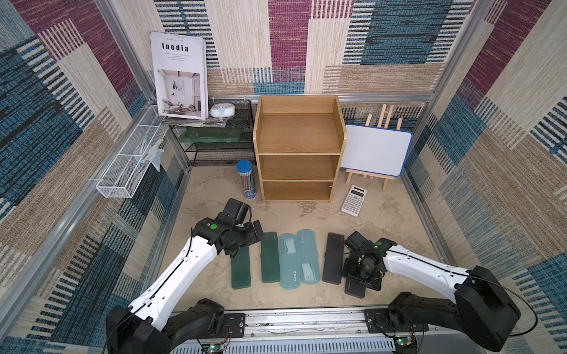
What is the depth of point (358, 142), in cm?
100.9
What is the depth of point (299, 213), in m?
1.04
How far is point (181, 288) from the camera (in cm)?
44.6
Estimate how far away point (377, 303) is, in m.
0.80
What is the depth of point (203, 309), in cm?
63.2
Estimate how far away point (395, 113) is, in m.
1.05
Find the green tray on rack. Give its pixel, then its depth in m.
(191, 135), 1.008 m
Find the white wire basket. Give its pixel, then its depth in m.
(119, 180), 0.709 m
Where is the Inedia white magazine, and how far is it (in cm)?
(181, 73), 79.3 cm
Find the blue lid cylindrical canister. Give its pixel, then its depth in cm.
(244, 167), 93.8 cm
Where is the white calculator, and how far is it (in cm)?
(353, 203), 104.2 cm
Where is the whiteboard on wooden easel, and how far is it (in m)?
(381, 151), 1.011 m
